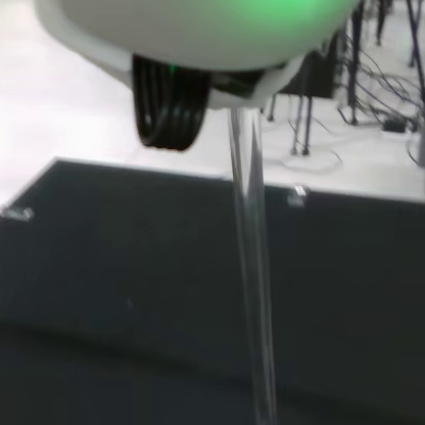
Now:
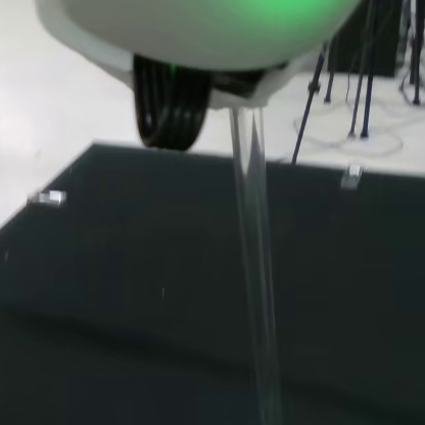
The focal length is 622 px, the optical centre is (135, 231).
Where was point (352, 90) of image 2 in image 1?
[294, 110]
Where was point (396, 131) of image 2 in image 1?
[335, 149]
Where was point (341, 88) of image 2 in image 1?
[284, 107]
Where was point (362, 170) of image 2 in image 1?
[307, 189]
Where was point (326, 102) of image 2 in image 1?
[270, 121]
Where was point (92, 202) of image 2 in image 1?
[58, 217]
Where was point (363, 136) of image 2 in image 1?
[304, 153]
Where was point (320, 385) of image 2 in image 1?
[276, 386]
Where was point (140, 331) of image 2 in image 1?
[110, 339]
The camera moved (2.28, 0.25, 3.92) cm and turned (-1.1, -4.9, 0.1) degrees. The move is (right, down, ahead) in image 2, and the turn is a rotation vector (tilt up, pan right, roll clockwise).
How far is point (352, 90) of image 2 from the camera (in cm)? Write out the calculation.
In image 1: (294, 110)
Lens distortion: small
With the camera's turn undone = (294, 110) rotated by (1.1, 4.9, -0.1) degrees = (353, 94)
Disparity in y = 94 - 90 = 4 px, too small to triangulate
Estimated depth ≈ 278.7 cm
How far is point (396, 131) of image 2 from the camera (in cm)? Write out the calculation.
In image 1: (335, 149)
Lens distortion: small
With the camera's turn undone = (335, 149) rotated by (1.1, 4.9, -0.1) degrees = (396, 134)
Disparity in y = 134 - 131 = 3 px, too small to triangulate
Estimated depth ≈ 243.3 cm
